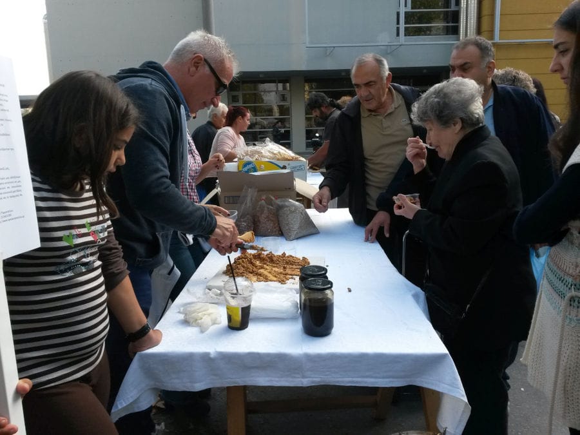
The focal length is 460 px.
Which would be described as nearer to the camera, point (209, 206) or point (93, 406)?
point (93, 406)

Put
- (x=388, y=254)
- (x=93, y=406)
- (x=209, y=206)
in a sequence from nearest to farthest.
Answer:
1. (x=93, y=406)
2. (x=209, y=206)
3. (x=388, y=254)

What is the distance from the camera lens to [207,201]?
411 cm

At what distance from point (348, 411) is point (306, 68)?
9415 millimetres

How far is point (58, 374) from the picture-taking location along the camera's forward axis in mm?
1102

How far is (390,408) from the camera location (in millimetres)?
2432

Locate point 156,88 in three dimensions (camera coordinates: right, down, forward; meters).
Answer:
(-0.48, -0.46, 1.63)

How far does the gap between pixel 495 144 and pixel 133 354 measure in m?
1.49

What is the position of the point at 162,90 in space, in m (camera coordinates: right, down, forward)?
(-0.46, -0.46, 1.65)

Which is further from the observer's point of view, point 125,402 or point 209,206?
point 209,206

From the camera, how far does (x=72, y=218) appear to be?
1141mm

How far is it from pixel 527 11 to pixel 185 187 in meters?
9.99

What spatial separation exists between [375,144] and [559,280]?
1600 millimetres

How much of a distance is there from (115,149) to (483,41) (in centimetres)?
220

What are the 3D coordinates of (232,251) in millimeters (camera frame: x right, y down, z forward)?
(-244, 144, 1925)

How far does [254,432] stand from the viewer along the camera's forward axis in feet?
7.42

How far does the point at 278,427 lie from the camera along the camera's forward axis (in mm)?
2303

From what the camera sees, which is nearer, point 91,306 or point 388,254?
point 91,306

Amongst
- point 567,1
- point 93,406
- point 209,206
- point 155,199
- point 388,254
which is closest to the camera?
point 93,406

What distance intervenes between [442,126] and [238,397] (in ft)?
4.08

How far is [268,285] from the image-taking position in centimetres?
173

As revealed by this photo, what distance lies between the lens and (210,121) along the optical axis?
515 cm

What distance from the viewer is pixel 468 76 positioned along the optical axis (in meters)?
2.54
